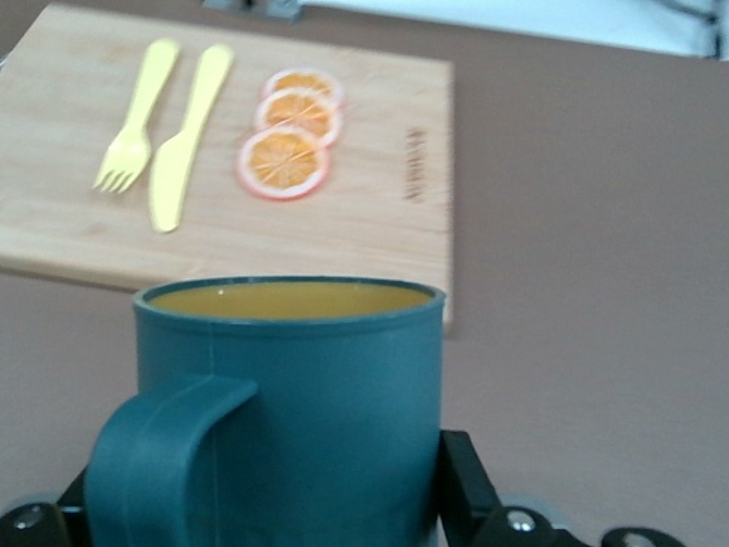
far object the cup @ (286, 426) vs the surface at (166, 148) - the surface at (166, 148)
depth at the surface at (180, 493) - 3.3 inches
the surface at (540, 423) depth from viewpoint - 12.3 inches
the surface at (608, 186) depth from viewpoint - 16.6 inches
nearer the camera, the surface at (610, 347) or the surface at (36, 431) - the surface at (36, 431)
